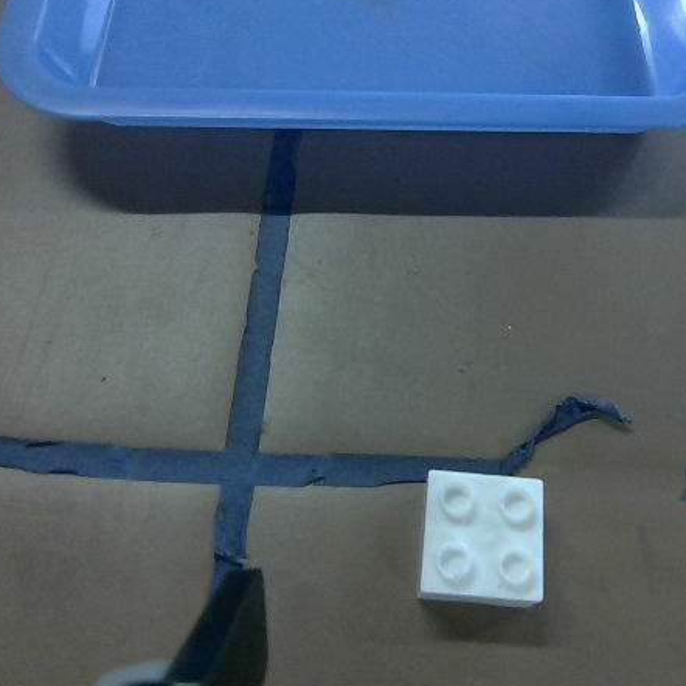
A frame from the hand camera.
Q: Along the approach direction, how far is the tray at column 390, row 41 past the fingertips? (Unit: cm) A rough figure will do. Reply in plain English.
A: Only counting the approach direction, the tray is forward of the fingertip plane by 15 centimetres.
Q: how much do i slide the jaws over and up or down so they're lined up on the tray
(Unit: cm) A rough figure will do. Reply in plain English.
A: Depth aside, aligning with the tray needs a move of 3 centimetres left and 16 centimetres up.
